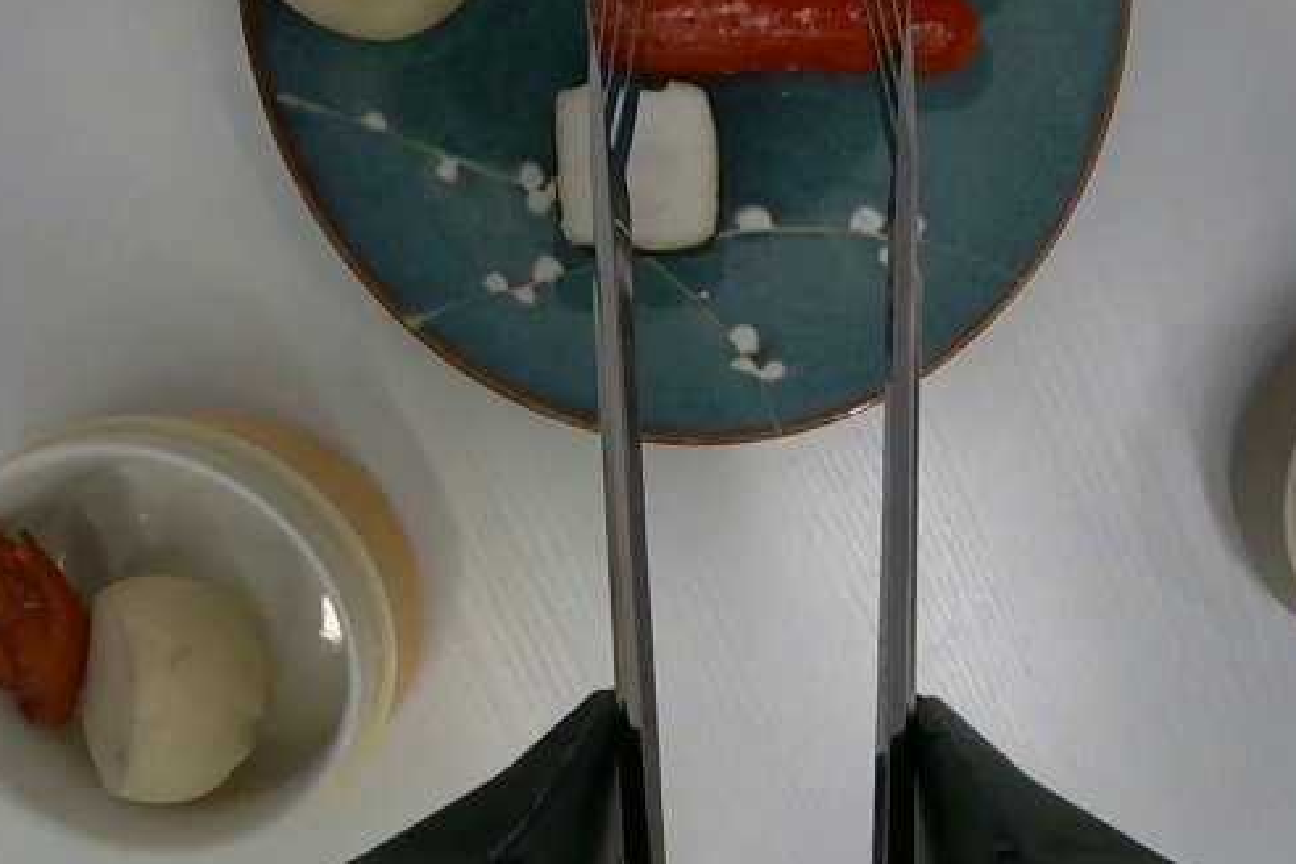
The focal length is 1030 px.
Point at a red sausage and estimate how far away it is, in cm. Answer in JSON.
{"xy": [783, 9], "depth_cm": 24.4}
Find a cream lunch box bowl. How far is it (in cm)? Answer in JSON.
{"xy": [359, 565], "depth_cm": 26.2}
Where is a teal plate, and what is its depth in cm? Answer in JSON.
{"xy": [991, 183], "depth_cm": 27.1}
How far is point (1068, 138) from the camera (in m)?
0.263
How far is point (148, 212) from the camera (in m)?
0.277
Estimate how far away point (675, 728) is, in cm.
32.6
